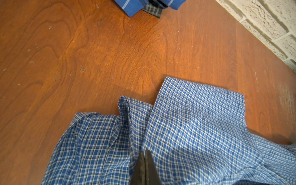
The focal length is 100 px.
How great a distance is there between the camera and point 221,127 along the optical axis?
198 millimetres

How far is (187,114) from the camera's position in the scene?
0.181m

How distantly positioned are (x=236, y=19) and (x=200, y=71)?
318 mm

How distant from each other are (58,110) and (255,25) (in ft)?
2.073

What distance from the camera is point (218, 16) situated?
1.100 ft

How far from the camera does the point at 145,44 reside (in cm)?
20.4

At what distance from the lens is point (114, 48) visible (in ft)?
0.587

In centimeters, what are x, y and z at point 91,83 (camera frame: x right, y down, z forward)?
(-8.1, -1.7, 15.5)

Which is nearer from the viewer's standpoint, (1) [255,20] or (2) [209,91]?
(2) [209,91]

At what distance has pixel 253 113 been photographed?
300mm

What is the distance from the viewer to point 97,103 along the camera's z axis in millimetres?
152

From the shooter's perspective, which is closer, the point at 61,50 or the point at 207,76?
the point at 61,50

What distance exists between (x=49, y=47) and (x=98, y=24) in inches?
3.16

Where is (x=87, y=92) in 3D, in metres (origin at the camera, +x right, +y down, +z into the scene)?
(-0.084, -0.004, 0.150)

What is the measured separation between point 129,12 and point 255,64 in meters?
0.451

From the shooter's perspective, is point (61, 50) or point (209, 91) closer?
point (61, 50)

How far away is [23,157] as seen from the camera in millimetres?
114
